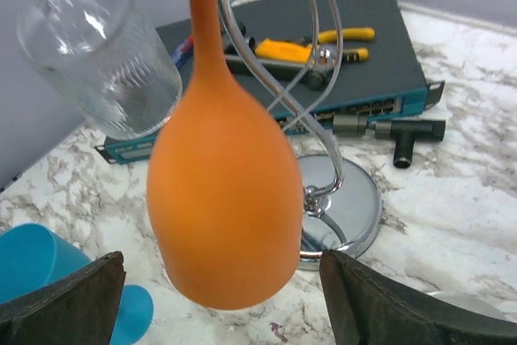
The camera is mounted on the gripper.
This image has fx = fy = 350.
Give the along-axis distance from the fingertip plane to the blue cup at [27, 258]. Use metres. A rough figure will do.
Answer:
0.09
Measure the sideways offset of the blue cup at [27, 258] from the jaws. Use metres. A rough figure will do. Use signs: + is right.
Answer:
-0.19
